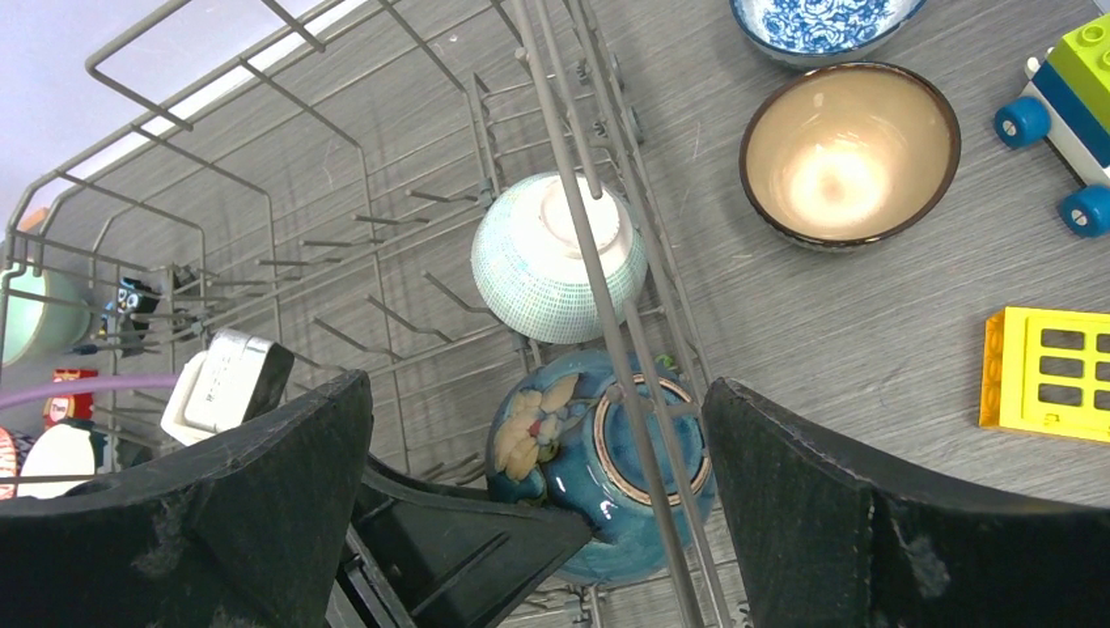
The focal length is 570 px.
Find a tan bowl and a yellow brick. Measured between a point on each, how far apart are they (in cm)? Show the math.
Tan bowl: pixel (850, 153), depth ~ 35.7 cm
Yellow brick: pixel (1049, 373), depth ~ 28.6 cm
Gap across the image ~ 14.8 cm
Depth gap = 35.7 - 28.6 = 7.1 cm
Distance = sqrt(gap across the image**2 + depth gap**2) = sqrt(14.8**2 + 7.1**2) = 16.4 cm
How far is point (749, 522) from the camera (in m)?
0.118
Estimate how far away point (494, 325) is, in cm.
44.1
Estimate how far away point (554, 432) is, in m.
0.257
